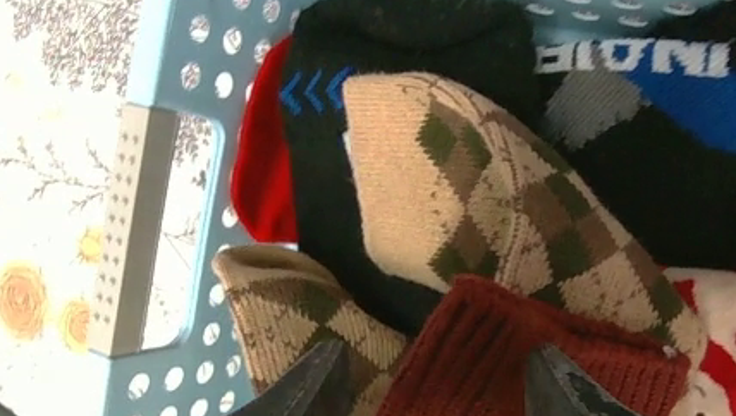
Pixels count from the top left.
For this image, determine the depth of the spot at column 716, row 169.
20.6 centimetres
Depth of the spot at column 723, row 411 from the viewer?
19.5 centimetres
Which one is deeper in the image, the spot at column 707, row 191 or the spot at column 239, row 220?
the spot at column 239, row 220
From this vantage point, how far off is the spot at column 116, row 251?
23.8 centimetres
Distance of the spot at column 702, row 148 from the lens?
20.6 centimetres
